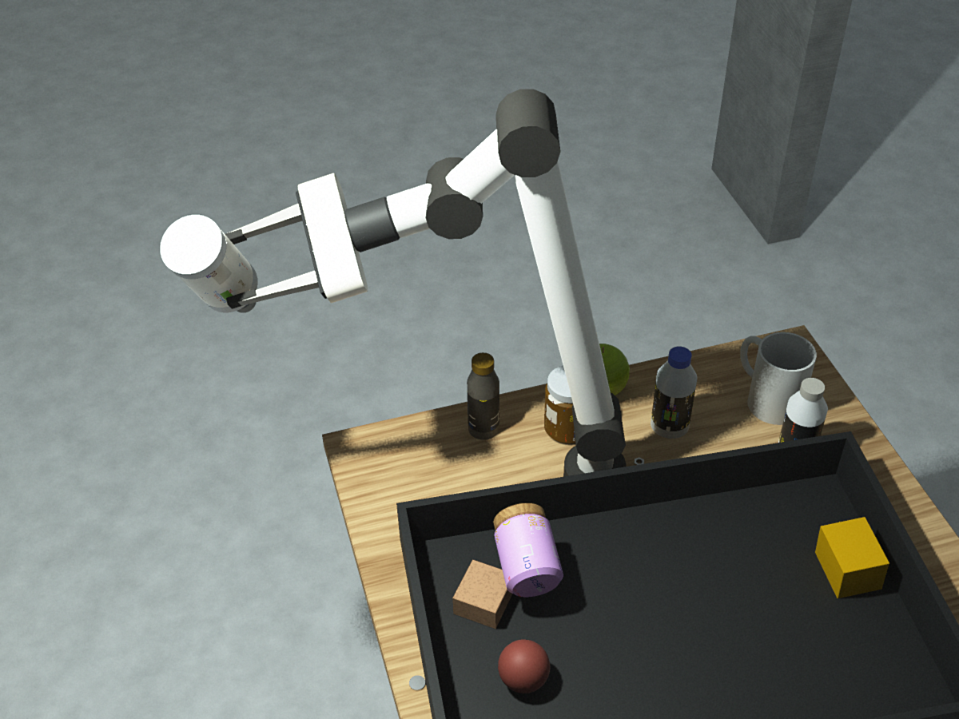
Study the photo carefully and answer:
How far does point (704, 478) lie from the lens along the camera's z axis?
1563 mm

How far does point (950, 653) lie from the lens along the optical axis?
1365 mm

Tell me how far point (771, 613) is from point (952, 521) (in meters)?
1.157

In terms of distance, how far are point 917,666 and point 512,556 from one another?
1.605ft

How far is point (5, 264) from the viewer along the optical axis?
3.061 m

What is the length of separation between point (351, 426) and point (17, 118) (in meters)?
1.640

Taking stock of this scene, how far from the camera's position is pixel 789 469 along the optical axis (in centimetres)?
158.4

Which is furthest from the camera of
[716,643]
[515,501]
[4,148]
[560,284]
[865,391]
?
[4,148]

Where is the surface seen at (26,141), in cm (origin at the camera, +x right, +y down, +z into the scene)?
(-130.3, -62.9, 345.3)

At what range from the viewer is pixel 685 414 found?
1634 mm

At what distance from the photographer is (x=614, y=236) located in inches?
122.48

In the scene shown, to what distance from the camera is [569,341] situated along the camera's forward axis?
1.402 m

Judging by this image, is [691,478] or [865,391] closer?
[691,478]

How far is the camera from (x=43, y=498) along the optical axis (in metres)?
2.513

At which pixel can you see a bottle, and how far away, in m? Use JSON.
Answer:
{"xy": [805, 412], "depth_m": 1.566}

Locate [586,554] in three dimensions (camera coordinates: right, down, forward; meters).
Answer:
(0.136, 0.248, 1.522)

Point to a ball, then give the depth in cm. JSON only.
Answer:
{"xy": [523, 666], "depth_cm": 134.7}

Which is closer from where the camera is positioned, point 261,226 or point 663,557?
point 261,226

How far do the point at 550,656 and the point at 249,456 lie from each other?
1314mm
